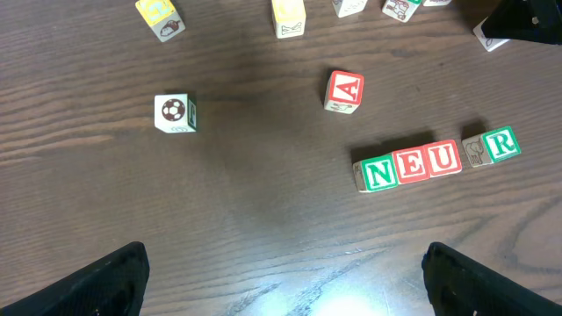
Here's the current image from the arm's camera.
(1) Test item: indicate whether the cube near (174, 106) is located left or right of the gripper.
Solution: Left!
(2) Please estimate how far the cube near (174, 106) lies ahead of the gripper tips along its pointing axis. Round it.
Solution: Estimated 0.18 m.
